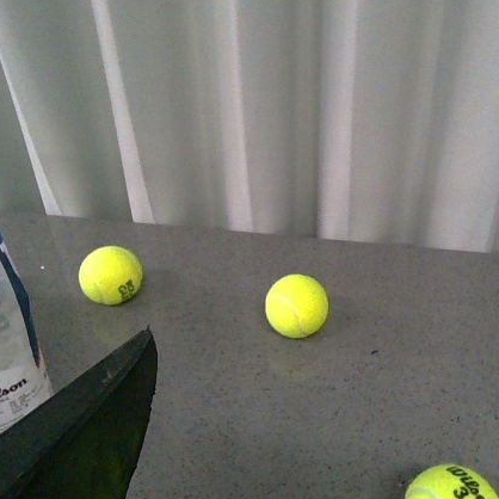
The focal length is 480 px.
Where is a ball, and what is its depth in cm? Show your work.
Location: (296, 300)
Edges: (296, 275), (296, 338)
Size in the image = 338 − 275 = 63 px
Real size ≈ 6.8 cm
Distance from the camera = focal length × real size / size in the image = 480 × 6.8 / 63 = 51.8 cm
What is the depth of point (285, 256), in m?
0.682
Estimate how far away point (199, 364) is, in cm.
49.0
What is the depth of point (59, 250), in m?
0.685
